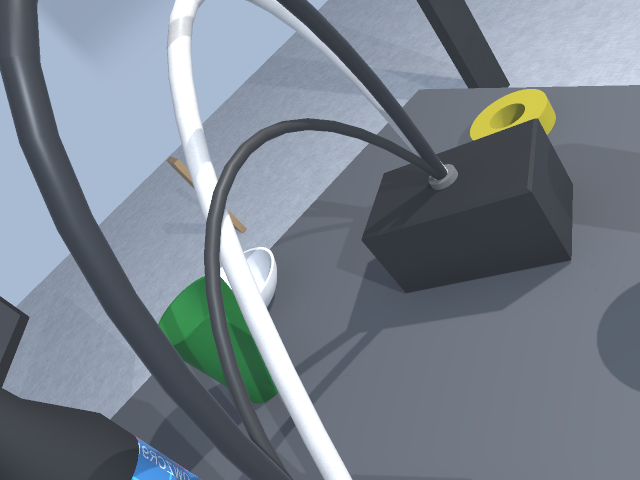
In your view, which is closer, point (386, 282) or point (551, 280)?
point (551, 280)

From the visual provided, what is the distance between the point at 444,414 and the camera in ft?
1.123

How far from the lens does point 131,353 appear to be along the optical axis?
8.517 ft

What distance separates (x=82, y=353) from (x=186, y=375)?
309.7 centimetres

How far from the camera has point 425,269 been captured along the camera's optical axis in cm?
40.9

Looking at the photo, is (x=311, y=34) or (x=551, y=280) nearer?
(x=311, y=34)

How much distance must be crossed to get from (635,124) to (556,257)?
13.3 centimetres

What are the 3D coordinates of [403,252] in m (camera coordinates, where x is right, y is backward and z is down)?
(0.059, -0.403, 0.009)

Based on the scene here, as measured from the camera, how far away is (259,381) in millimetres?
439

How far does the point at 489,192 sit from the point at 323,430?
18.4 cm

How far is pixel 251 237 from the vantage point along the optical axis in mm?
2658

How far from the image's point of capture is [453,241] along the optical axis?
14.95 inches

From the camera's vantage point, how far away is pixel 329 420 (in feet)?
1.303

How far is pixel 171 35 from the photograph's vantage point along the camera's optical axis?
25.4 cm

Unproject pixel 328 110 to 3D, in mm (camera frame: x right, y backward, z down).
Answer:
(48, -3184, -728)

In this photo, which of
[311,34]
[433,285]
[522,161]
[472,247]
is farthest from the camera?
[433,285]

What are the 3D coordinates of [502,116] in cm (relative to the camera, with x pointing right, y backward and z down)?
(16.2, -50.4, -11.0)

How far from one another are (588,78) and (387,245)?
179.5 cm

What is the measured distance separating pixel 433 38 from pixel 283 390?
300.0 centimetres

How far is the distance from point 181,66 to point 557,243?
24.7 cm

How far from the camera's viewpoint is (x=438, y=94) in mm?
638

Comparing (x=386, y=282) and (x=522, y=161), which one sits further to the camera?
(x=386, y=282)

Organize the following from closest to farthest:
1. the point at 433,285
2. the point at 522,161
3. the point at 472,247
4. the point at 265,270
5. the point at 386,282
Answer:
the point at 522,161 < the point at 472,247 < the point at 433,285 < the point at 386,282 < the point at 265,270
